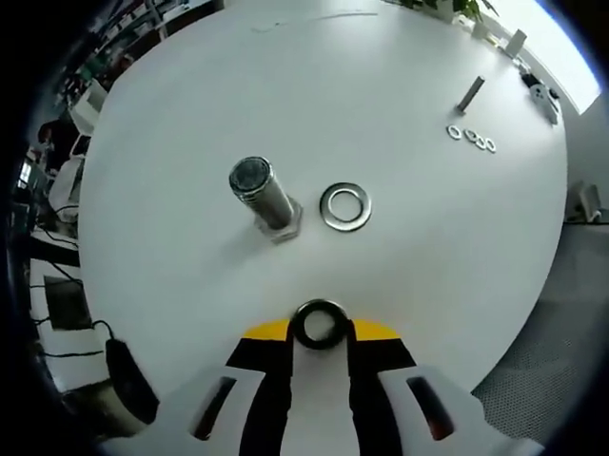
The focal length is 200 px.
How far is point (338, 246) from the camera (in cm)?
13.9
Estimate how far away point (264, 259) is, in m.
0.14
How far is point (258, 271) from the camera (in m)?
0.14
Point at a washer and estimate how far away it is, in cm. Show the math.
Position in the image: (343, 187)
Opposite edges: (320, 207), (371, 207)
Size in pixels = 371 - 320 = 51 px
Physical size ~ 3.7 cm
Depth = focal length * physical size / size in pixels = 200 * 3.7 / 51 = 14.5 cm
